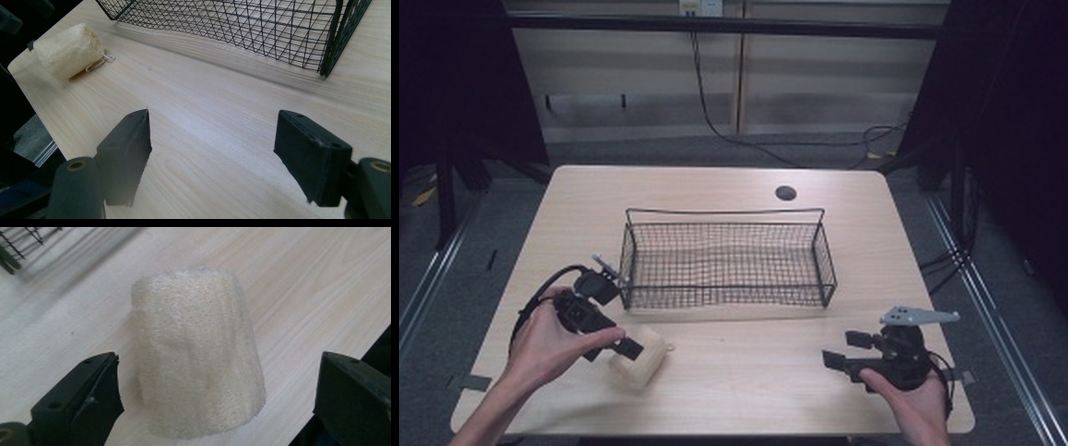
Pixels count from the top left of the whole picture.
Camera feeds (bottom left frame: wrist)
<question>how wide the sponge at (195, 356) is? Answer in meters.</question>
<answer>about 0.062 meters</answer>
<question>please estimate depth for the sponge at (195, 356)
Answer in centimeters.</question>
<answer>about 12.6 centimeters</answer>
